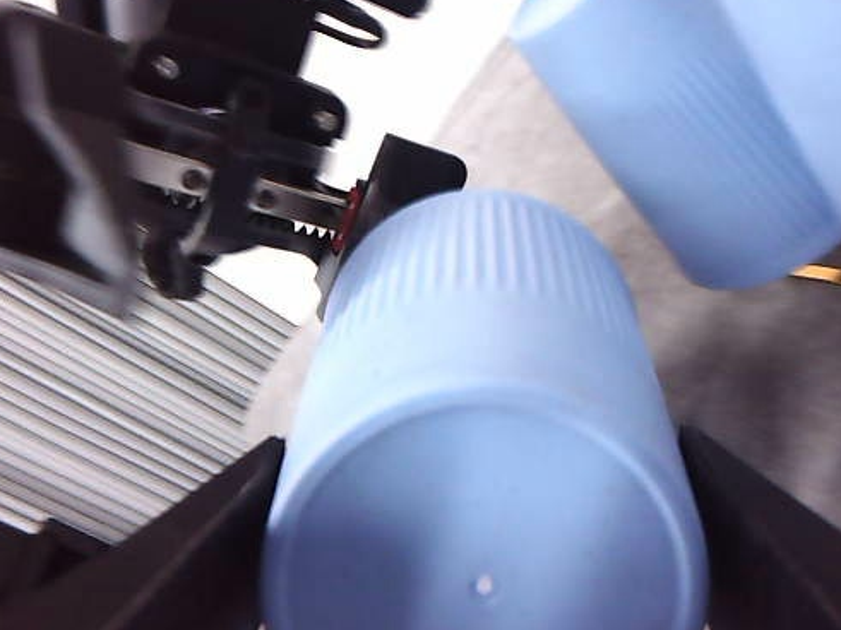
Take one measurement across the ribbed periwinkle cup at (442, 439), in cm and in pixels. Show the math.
Real span ≈ 4.9 cm
Opposite edges: (290, 439), (675, 439)
Span in pixels = 675 − 290 = 385 px
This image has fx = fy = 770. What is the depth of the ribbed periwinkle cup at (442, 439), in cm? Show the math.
Distance from the camera = focal length × real span / span in pixels = 770 × 4.9 / 385 = 9.8 cm
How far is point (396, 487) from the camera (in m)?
0.091
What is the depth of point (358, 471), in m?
0.090
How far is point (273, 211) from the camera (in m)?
0.229
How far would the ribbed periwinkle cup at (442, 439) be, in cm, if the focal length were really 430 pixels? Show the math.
Distance from the camera = focal length × real span / span in pixels = 430 × 4.9 / 385 = 5.5 cm
